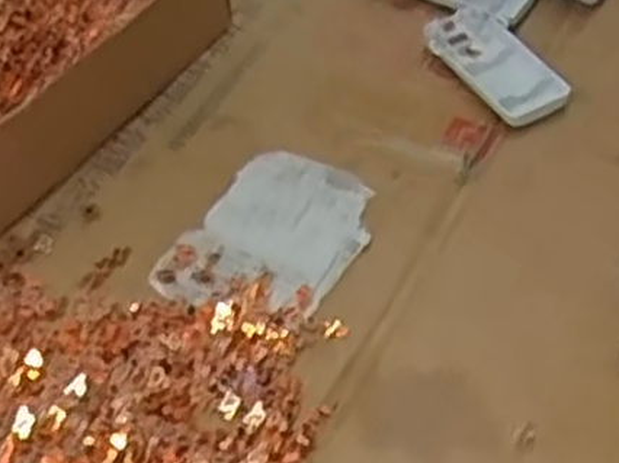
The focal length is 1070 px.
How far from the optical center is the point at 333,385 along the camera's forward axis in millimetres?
491

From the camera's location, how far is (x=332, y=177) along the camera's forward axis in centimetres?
57.4

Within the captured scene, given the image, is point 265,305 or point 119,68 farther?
point 119,68

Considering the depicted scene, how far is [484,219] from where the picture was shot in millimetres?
547

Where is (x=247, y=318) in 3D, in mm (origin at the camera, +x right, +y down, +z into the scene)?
(-29, 41, 515)

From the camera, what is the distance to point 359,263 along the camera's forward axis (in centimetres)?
53.3

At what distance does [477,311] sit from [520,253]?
43 mm

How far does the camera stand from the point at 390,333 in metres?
0.506

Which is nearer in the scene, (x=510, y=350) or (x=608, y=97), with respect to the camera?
(x=510, y=350)

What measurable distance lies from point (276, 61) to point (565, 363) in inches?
9.88

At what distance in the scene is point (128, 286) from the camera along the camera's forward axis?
1.759 feet

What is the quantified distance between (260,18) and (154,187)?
0.143 meters

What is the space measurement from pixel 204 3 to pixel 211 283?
0.615 ft

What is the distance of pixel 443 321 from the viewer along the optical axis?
0.506 m

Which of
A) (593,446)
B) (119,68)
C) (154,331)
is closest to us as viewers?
(593,446)

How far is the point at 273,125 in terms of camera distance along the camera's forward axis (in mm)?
592

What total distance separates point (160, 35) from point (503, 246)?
9.16 inches

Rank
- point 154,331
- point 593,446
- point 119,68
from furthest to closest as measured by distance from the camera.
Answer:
point 119,68 > point 154,331 > point 593,446

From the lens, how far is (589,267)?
1.746 feet

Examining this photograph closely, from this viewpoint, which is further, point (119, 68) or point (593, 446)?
point (119, 68)

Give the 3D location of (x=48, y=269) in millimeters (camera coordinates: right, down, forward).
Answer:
(-127, 18, 544)

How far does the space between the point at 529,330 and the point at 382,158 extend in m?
0.129

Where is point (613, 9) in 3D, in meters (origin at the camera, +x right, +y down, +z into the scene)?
(0.193, -0.141, 0.655)
